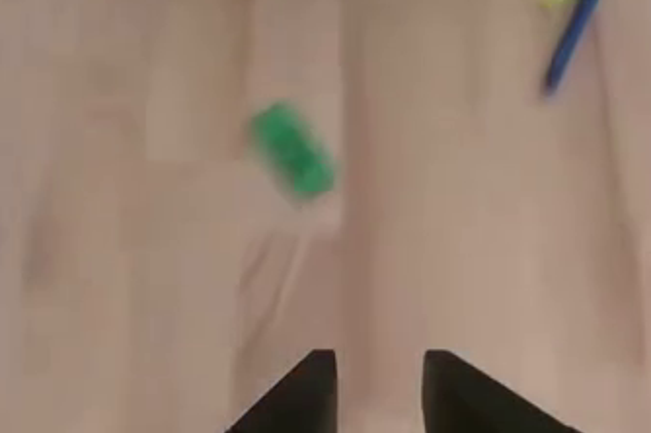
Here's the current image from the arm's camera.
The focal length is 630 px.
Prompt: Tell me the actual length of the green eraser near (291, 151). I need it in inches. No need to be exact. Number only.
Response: 2

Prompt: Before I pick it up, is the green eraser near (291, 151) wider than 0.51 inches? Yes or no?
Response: Yes.

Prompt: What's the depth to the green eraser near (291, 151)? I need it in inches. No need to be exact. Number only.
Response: 12

